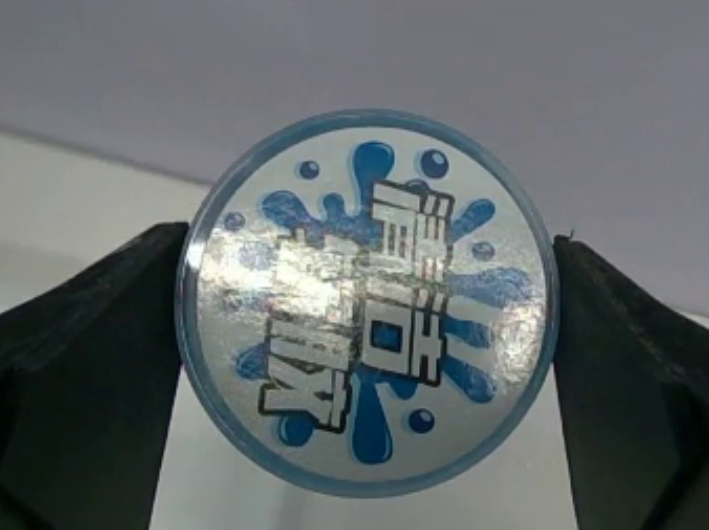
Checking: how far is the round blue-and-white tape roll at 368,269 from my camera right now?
0.132 m.
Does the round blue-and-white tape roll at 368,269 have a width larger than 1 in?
Yes.
